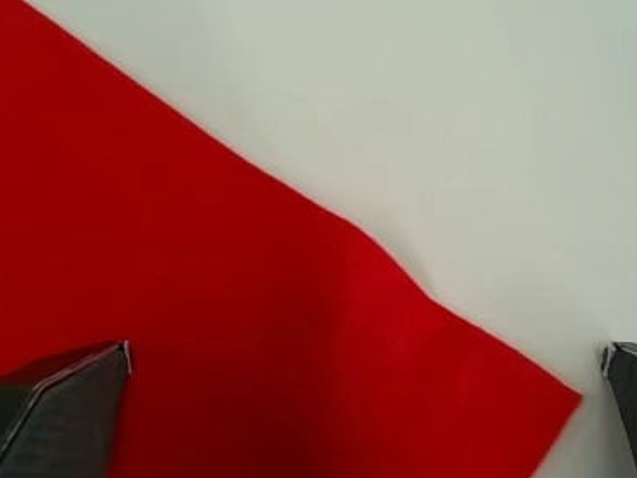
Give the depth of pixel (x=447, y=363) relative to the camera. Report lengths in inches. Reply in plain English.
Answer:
Measured from the camera, pixel (x=447, y=363) is 4.0 in away.
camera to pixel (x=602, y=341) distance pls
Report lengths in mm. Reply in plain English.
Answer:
Pixel (x=602, y=341) has a depth from the camera of 102 mm.
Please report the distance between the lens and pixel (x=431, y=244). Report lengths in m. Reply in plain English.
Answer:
Seen from the camera, pixel (x=431, y=244) lies at a depth of 0.107 m.
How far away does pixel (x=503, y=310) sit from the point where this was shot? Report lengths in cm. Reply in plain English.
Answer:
Relative to the camera, pixel (x=503, y=310) sits at a depth of 10.3 cm.
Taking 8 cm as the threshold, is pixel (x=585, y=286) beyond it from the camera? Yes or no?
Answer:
Yes.
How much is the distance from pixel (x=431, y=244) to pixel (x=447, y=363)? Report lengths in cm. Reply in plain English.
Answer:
The Euclidean distance from pixel (x=431, y=244) to pixel (x=447, y=363) measures 1.9 cm.
